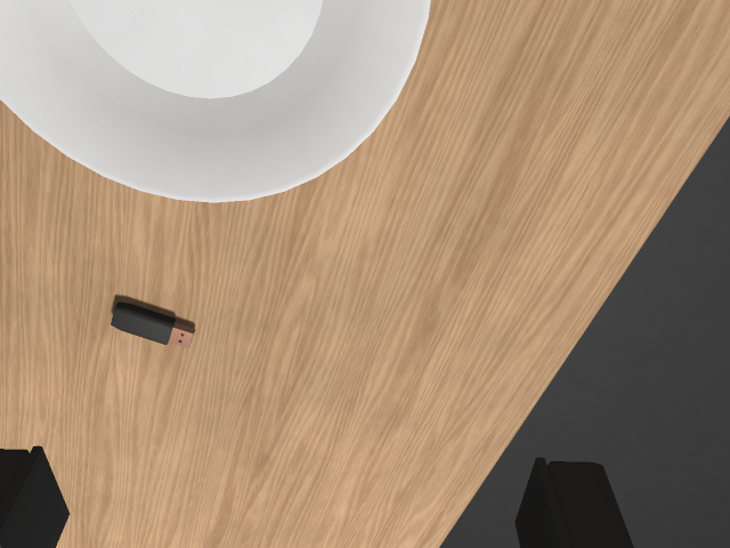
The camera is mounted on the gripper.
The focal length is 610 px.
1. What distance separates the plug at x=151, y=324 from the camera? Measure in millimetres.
339 mm
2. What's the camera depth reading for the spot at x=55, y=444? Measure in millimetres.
412 mm
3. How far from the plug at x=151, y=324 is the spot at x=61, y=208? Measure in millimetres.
76 mm
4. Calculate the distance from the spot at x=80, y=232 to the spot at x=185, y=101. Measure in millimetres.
98 mm
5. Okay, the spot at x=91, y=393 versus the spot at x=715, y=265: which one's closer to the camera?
the spot at x=91, y=393
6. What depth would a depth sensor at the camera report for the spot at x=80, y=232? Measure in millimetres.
317 mm
